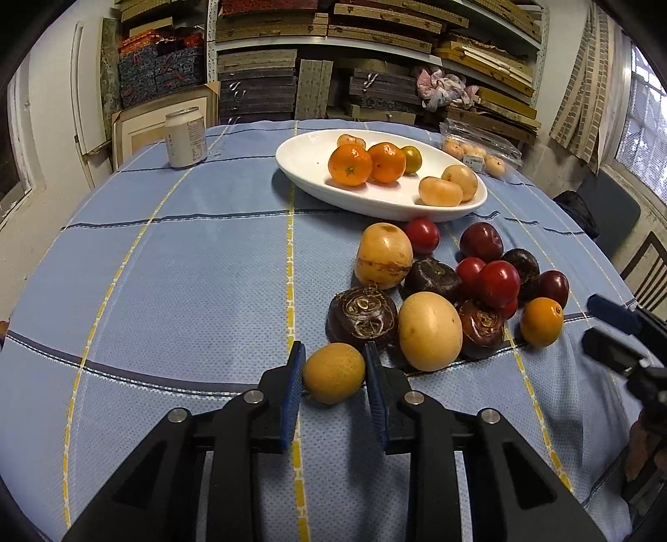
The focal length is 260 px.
<question>Looking at this photo, what's the depth of the point at (171, 405)?
1. 0.109 m
2. 0.310 m
3. 0.522 m
4. 0.184 m</question>
<answer>1. 0.109 m</answer>
<question>Compute the depth difference, the point at (249, 195) minus the point at (333, 234).
1. 0.007 m
2. 0.022 m
3. 0.039 m
4. 0.012 m</question>
<answer>3. 0.039 m</answer>
<question>Hey, which is nearer the camera, the point at (161, 210) or the point at (118, 328)?
1. the point at (161, 210)
2. the point at (118, 328)</question>
<answer>2. the point at (118, 328)</answer>
<question>what is distance of the point at (233, 284) to the camera
1. 0.172 m
2. 0.109 m</question>
<answer>1. 0.172 m</answer>
<question>is the point at (344, 274) closer than 0.4 m to the camera
1. Yes
2. No</question>
<answer>1. Yes</answer>
<question>The point at (333, 234) from the point at (249, 195), distance?
1. 0.114 m
2. 0.237 m</question>
<answer>1. 0.114 m</answer>
<question>what's the real distance the point at (344, 274) to the point at (233, 284)
1. 0.388 m
2. 0.230 m
3. 0.081 m
4. 0.137 m</question>
<answer>3. 0.081 m</answer>
